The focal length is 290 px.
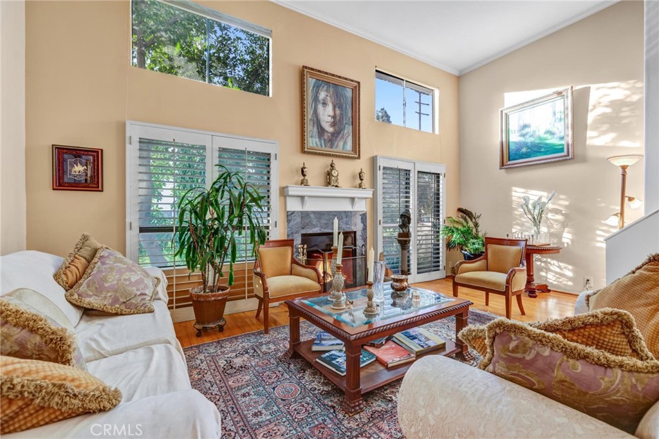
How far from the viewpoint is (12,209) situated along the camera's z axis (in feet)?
7.39

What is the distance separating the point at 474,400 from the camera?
0.78 m

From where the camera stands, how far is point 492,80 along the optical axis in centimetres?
506

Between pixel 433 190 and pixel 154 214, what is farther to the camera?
pixel 433 190

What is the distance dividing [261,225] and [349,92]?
7.96 feet

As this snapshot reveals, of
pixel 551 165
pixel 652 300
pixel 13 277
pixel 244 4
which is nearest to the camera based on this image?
pixel 652 300

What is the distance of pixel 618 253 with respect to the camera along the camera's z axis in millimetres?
2408

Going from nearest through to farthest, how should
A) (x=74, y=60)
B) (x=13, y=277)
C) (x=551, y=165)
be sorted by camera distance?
(x=13, y=277) → (x=74, y=60) → (x=551, y=165)

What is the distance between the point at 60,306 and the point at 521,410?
2.32 m

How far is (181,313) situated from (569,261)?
16.8ft

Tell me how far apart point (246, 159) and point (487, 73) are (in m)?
4.57

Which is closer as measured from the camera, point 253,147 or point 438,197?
point 253,147

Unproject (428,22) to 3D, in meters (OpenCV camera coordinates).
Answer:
(1.43, -2.84, 4.14)

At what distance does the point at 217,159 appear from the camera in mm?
3287

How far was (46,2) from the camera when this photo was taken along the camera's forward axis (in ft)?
8.57

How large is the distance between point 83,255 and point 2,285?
33.6 inches

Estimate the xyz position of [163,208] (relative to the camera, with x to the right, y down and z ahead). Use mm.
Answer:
(-1738, -111, 3008)

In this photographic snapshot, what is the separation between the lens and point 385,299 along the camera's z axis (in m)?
2.33

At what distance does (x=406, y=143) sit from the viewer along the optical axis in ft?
16.1

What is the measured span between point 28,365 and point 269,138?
3290 millimetres

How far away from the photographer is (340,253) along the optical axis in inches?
79.4

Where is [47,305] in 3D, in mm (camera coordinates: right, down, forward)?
(-1400, 426, 1429)
